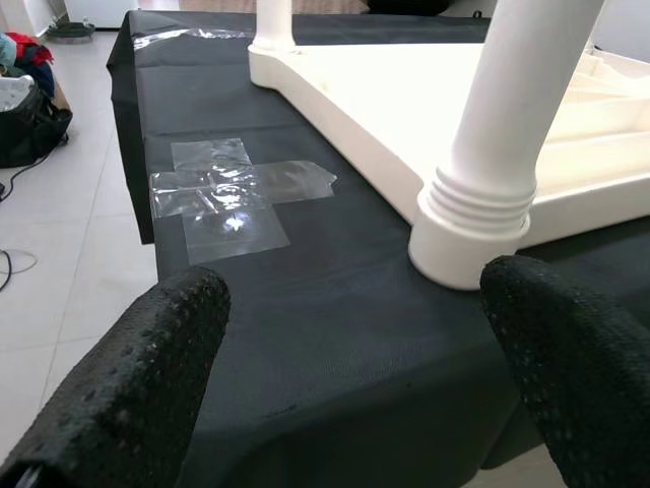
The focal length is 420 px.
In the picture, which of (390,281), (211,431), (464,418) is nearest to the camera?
(211,431)

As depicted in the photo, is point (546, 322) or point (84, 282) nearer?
point (546, 322)

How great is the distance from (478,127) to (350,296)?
100 mm

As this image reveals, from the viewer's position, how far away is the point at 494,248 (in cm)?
20.5

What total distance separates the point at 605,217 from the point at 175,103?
37.8 cm

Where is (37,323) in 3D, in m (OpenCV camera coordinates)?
(-0.727, 0.204, 1.009)

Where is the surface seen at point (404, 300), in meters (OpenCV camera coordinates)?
(0.038, 0.030, 0.209)

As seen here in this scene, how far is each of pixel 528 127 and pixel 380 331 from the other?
0.368ft

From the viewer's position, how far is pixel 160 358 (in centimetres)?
6.5

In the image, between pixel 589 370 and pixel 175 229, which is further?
pixel 175 229

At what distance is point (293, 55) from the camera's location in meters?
0.45

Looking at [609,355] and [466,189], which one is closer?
[609,355]

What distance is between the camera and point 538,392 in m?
0.08

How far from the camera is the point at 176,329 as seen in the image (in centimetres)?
7.2

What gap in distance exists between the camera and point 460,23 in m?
0.87

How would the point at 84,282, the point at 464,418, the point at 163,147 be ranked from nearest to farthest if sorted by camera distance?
the point at 464,418, the point at 163,147, the point at 84,282

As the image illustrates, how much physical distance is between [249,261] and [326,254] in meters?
0.04

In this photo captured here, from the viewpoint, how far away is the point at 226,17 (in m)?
0.73

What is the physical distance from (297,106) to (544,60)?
0.28 m

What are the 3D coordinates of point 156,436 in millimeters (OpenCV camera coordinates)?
(-27, 31, 64)

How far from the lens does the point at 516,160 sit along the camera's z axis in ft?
0.62

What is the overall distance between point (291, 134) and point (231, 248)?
16.5 centimetres

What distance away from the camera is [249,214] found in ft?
0.86
